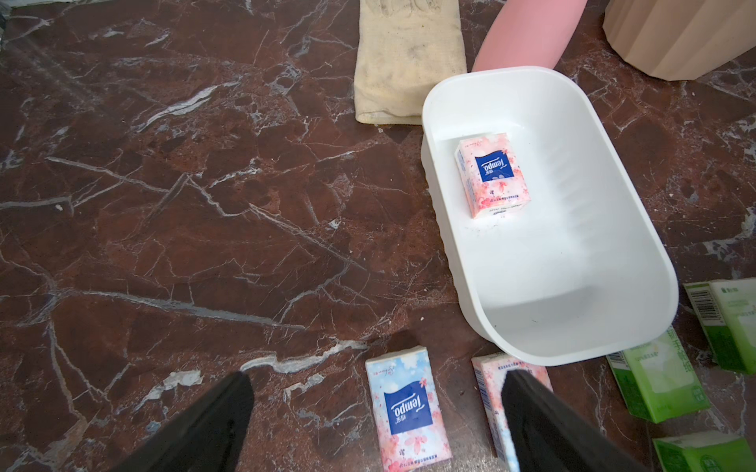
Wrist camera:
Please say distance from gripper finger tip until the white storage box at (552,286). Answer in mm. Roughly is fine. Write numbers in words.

two hundred forty-one millimetres

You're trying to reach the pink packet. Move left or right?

right

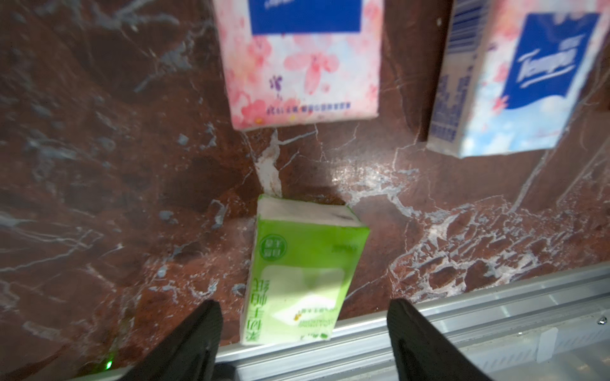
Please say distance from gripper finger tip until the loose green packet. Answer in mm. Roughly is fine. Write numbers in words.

nineteen millimetres

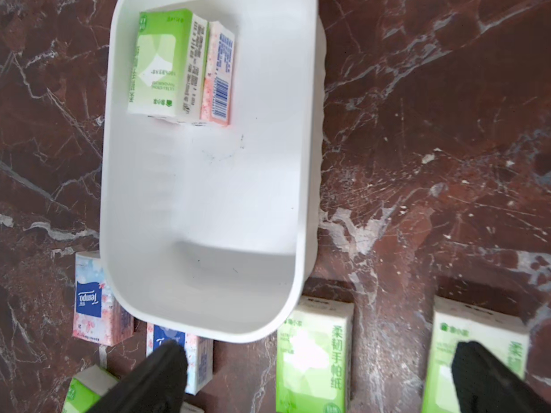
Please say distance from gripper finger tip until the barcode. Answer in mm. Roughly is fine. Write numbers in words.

two hundred seven millimetres

